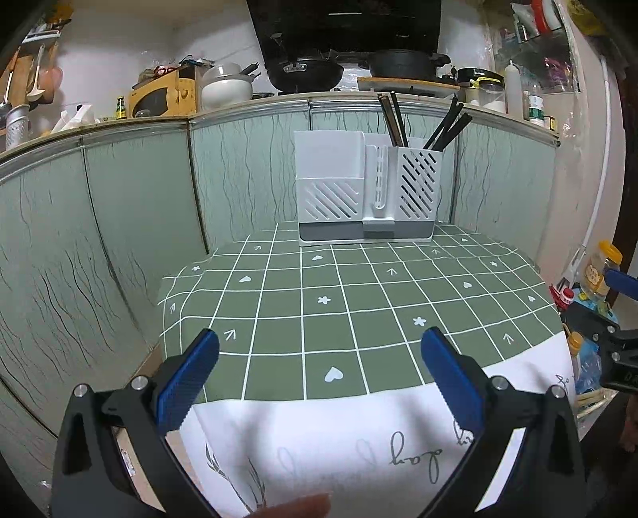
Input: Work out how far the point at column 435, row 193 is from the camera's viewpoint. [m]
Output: Its depth is about 0.368 metres.
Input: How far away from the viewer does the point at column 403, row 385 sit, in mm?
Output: 174 millimetres.
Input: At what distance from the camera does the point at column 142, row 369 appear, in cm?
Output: Looks like 56.5 centimetres.
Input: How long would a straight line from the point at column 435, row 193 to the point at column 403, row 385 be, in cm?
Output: Around 31.8 centimetres, point to point.
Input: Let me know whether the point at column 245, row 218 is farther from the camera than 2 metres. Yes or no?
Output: no
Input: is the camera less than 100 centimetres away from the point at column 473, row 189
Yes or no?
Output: yes
